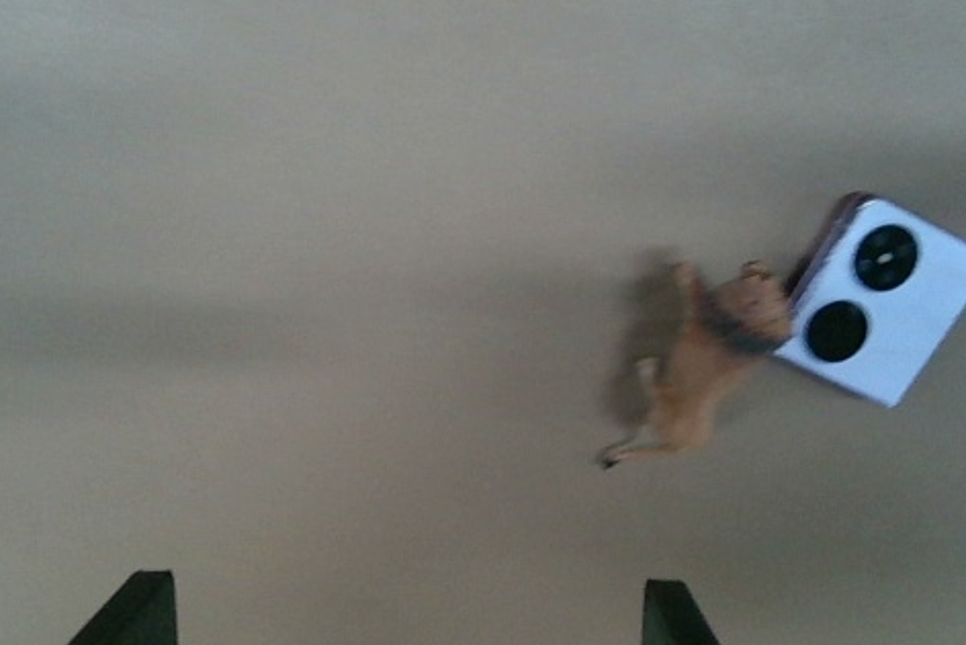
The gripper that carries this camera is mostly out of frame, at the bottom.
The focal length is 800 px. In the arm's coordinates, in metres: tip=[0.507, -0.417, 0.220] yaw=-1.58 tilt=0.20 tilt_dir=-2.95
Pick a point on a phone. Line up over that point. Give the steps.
Phone: at (885, 285)
Spot straight below the gripper: (418, 323)
Offset right in the picture ≈ 0.216 m
Offset up in the picture ≈ 0.016 m
Picture right, in the arm's axes = (cos(yaw), sin(yaw)) = (cos(-1.58), sin(-1.58)) = (-0.009, -1.000)
Picture up, in the arm's axes = (-sin(yaw), cos(yaw)) = (1.000, -0.009)
Move = offset right × picture right + offset up × picture up = 0.216 × (-0.009, -1.000) + 0.016 × (1.000, -0.009) = (0.014, -0.216) m
Target = tip + move = (0.507, -0.417) + (0.014, -0.216) = (0.521, -0.633) m
Length of the move = √(0.014² + (-0.216)²) = 0.216 m
Already lined up (within 0.02 m)? 0.216 ≥ 0.02, so no
